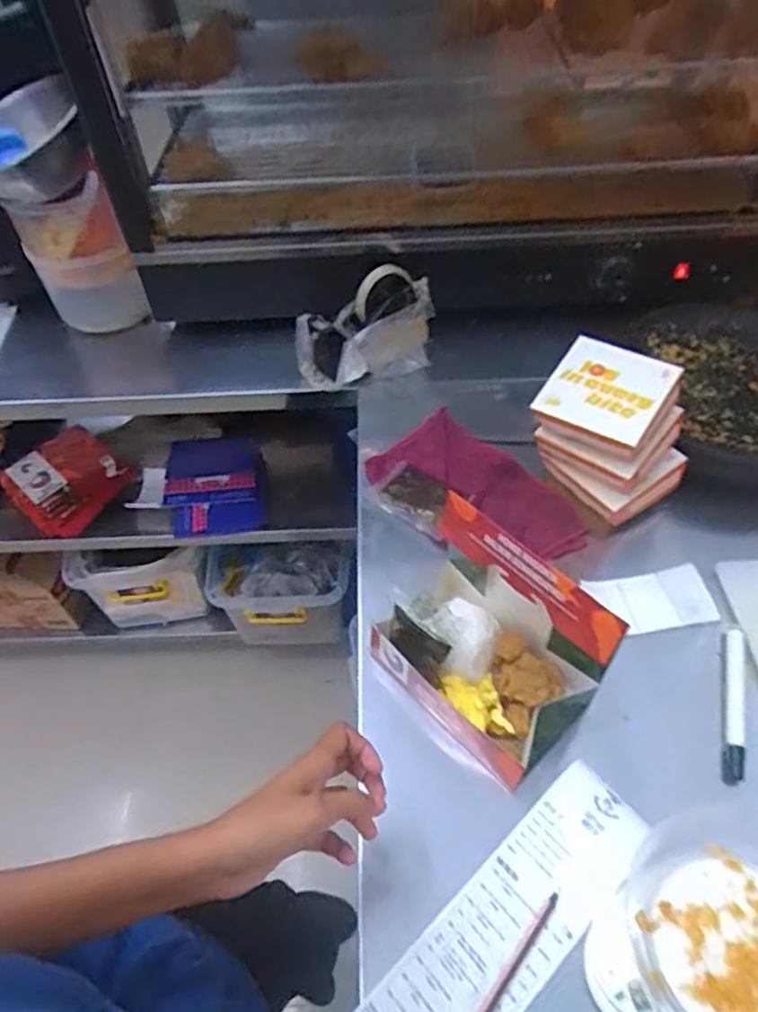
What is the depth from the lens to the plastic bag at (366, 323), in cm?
88.8
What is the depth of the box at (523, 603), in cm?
54.3
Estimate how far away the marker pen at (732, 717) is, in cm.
57.0
